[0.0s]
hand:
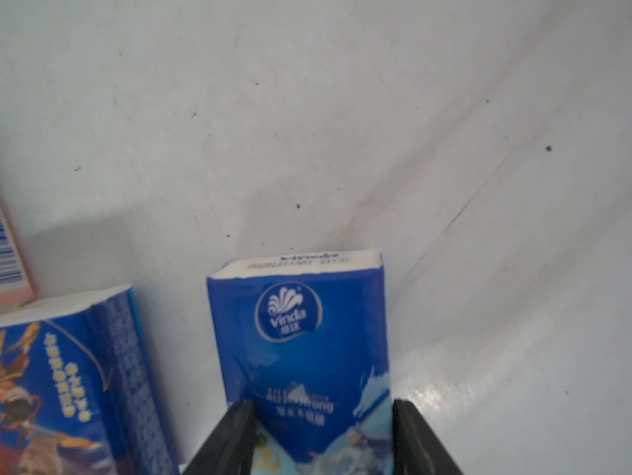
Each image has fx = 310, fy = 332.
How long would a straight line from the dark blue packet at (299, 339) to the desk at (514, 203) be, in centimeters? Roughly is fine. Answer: 8 cm
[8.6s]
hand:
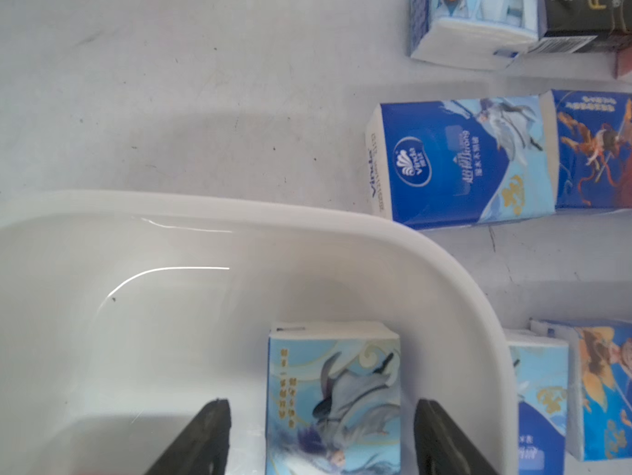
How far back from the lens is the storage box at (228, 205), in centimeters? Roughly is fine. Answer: 8 cm
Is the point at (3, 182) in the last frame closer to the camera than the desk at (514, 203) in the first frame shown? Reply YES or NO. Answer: NO
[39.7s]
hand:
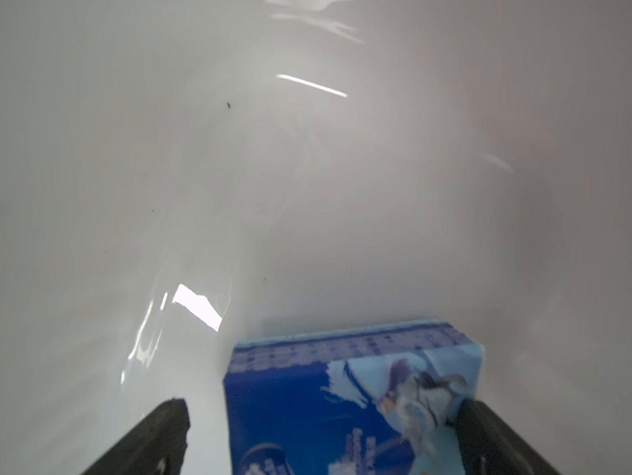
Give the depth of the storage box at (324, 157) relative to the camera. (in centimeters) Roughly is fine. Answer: 10 cm
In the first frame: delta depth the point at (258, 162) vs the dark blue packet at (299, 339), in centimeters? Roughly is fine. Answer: 3 cm
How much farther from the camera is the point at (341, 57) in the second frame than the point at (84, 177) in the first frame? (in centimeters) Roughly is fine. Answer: 5 cm
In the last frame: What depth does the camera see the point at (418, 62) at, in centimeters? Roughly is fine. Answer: 10 cm
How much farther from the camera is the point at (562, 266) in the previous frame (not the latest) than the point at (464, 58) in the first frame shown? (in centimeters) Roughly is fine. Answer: 6 cm
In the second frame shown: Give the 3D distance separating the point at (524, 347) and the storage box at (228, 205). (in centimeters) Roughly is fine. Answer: 13 cm
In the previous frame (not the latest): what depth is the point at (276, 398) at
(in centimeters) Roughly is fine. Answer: 11 cm
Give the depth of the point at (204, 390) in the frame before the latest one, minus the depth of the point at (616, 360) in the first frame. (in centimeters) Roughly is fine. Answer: 3 cm
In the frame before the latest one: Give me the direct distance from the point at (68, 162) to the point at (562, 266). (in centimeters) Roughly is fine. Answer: 24 cm
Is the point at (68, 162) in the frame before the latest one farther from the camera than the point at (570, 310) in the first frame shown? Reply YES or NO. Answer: YES
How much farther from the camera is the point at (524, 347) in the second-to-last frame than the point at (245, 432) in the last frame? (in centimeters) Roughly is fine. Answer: 4 cm
